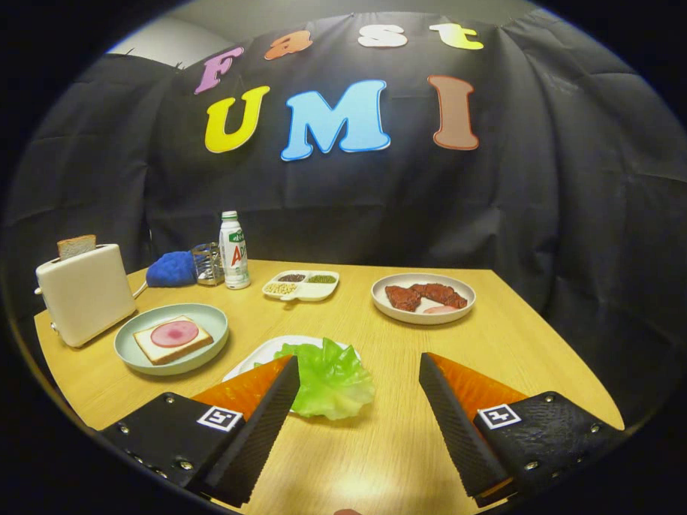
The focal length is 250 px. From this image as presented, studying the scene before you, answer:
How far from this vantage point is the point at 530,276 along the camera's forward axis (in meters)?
0.538

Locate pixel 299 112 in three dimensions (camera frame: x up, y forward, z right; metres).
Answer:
(0.432, 0.527, -0.124)

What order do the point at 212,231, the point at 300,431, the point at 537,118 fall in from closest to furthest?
1. the point at 300,431
2. the point at 537,118
3. the point at 212,231

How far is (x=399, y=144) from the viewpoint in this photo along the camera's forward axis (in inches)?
21.49

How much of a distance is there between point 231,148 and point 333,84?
347 mm

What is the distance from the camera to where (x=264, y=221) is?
0.675 metres

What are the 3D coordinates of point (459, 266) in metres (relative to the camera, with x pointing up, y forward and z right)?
(-0.028, 0.615, 0.313)

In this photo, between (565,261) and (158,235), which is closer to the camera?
(565,261)

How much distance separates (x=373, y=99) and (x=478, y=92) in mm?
283

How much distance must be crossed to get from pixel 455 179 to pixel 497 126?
226mm

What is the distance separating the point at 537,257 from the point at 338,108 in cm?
69.8

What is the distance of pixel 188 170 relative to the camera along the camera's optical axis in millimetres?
637

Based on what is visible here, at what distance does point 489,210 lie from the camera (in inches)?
22.56

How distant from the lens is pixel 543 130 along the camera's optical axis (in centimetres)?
40.5

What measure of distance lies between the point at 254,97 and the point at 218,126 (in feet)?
0.491

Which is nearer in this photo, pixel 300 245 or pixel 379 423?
pixel 379 423

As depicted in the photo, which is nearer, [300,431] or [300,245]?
[300,431]

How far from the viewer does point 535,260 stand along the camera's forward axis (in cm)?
52.4

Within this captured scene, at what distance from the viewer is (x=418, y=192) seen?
59.5cm

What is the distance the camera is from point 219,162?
0.619 metres

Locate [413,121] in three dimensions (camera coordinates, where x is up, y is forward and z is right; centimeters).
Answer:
(39.3, 50.7, 16.6)

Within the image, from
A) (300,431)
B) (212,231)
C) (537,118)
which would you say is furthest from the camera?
(212,231)

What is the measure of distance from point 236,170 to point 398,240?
51.7 centimetres
